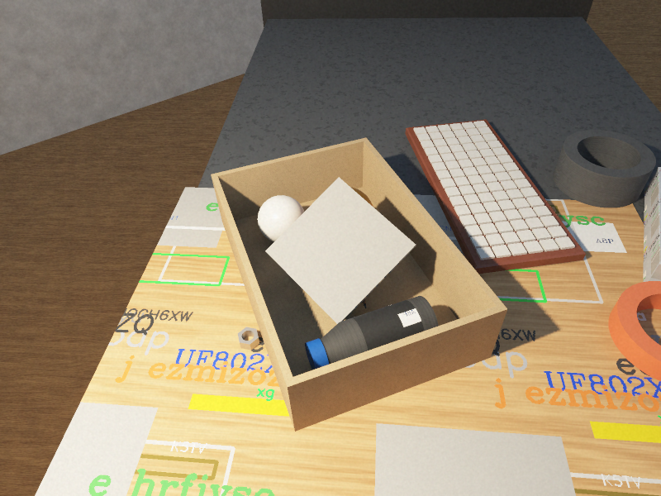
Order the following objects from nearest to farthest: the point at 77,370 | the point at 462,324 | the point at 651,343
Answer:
the point at 462,324
the point at 651,343
the point at 77,370

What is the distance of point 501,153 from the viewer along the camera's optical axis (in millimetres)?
697

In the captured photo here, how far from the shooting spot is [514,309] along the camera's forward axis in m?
0.521

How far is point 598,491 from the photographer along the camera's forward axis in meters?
0.390

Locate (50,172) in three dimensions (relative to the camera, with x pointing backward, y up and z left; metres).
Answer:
(-2.356, 0.361, 1.335)

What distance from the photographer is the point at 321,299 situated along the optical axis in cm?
48.4

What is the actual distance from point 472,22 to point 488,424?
0.945 metres

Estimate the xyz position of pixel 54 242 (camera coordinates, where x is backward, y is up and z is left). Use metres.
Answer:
(-2.001, 0.022, 1.120)

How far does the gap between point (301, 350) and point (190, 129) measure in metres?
2.345

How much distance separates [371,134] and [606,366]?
1.532 ft

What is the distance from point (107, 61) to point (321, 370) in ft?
8.707

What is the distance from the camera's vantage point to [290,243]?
50.6cm

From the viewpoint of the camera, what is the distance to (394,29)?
107.8 centimetres

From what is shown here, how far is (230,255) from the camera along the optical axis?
590mm

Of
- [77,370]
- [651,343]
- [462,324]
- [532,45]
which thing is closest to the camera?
[462,324]

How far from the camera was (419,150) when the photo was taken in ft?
2.338

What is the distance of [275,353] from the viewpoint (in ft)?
1.318

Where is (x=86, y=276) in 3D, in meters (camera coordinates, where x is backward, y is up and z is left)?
(-1.861, -0.107, 0.921)

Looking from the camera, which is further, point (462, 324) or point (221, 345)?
point (221, 345)

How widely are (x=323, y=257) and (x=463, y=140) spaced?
349mm

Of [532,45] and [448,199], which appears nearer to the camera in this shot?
[448,199]

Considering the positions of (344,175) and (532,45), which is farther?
(532,45)

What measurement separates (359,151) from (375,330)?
27.0 centimetres
